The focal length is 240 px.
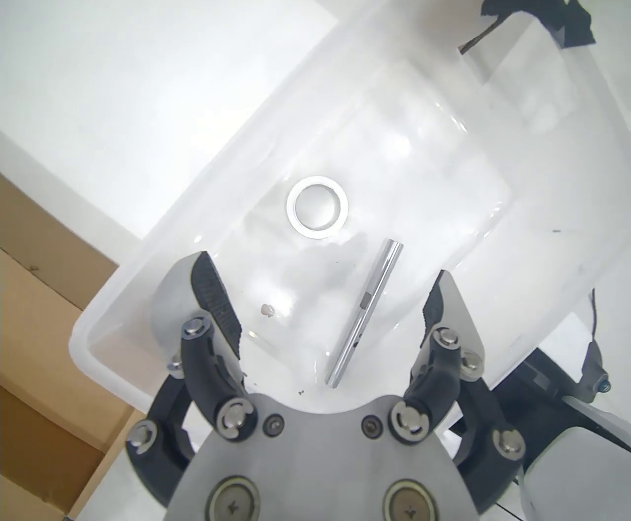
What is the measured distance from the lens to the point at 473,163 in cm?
20.6

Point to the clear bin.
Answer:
[197, 182]

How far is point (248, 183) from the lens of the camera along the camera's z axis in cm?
19.5

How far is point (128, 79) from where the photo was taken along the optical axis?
0.172 metres

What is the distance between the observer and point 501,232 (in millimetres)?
221

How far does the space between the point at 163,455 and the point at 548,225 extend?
0.332 meters

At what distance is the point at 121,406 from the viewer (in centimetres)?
23.6

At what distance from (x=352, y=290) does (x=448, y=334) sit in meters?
0.136

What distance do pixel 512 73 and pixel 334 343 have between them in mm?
295

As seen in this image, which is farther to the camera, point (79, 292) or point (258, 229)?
point (258, 229)

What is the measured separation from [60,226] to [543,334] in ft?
1.605

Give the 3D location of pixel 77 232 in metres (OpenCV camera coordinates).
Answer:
(-0.200, -0.024, 0.188)

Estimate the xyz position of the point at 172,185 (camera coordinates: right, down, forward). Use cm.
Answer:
(-11.6, -6.2, 19.0)

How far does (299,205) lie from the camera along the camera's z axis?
20.3 cm

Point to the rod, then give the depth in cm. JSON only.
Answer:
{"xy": [364, 310], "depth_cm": 22.3}

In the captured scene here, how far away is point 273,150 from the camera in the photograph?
7.53 inches

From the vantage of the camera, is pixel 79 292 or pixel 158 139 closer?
pixel 79 292

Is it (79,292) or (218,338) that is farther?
(79,292)

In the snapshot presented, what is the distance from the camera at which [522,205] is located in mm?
216
